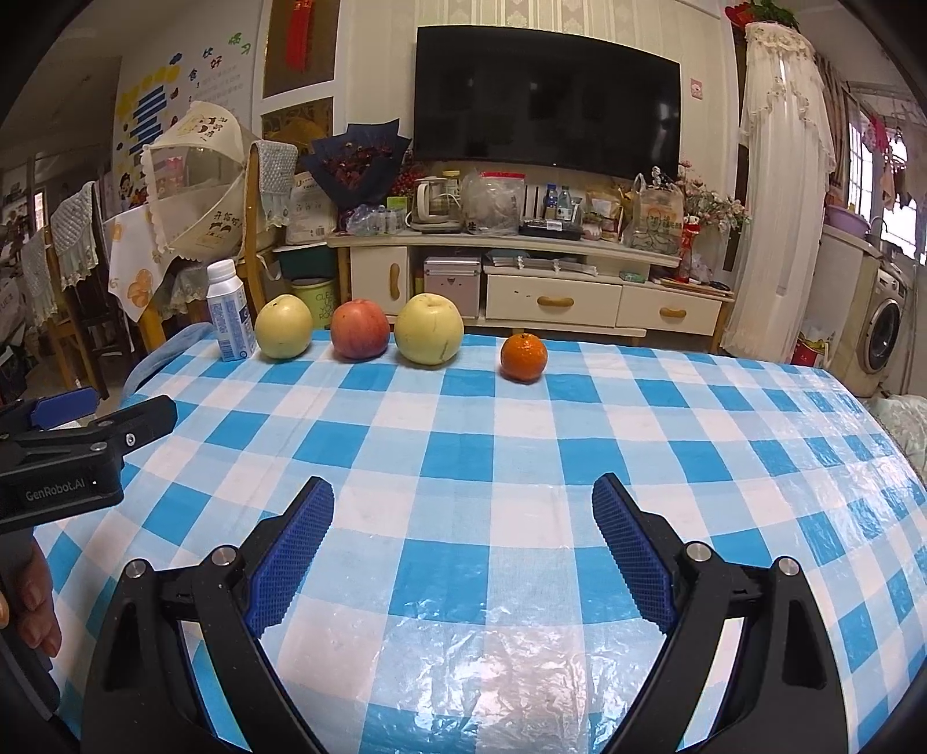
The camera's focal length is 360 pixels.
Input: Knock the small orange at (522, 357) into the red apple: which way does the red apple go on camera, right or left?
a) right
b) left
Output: b)
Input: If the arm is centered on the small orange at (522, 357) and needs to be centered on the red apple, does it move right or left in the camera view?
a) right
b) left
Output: b)
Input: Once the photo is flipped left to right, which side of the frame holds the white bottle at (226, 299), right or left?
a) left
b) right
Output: b)
